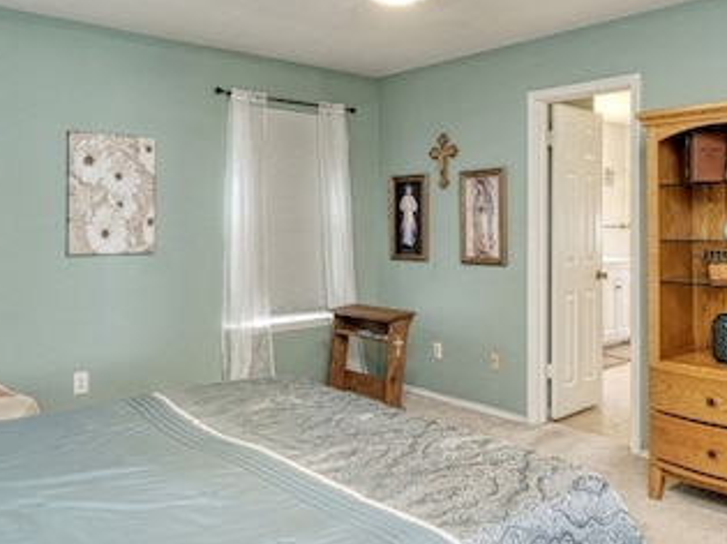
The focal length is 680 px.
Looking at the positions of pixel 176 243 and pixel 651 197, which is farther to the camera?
pixel 176 243

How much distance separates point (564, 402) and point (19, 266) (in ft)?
11.5

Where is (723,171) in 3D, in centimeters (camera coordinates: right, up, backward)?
(179, 50, -332)

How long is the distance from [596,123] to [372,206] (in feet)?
6.02

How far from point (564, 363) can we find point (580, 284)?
572 mm

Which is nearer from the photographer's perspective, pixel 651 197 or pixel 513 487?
pixel 513 487

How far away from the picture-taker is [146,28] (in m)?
4.06

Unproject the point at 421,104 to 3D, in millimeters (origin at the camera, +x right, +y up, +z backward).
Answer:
(446, 1290, -5111)

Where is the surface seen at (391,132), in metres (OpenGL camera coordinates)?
(0.23, 1.13, -5.39)

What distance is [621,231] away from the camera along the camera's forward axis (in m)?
7.16

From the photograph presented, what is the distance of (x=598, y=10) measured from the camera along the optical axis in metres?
3.67

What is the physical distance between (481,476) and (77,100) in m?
3.30

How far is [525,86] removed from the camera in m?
4.39

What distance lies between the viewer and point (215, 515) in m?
1.65

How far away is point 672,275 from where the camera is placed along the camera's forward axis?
11.3ft

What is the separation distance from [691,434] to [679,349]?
51 centimetres

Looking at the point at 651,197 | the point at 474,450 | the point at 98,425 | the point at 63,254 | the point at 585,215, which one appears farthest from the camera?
the point at 585,215

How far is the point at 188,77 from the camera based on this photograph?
172 inches

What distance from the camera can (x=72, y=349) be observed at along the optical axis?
13.1 feet

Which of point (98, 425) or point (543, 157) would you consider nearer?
point (98, 425)

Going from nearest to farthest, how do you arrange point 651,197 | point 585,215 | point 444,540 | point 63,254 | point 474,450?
point 444,540 → point 474,450 → point 651,197 → point 63,254 → point 585,215

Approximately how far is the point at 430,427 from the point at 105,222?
2674 mm

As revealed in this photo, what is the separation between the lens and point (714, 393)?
10.1 feet
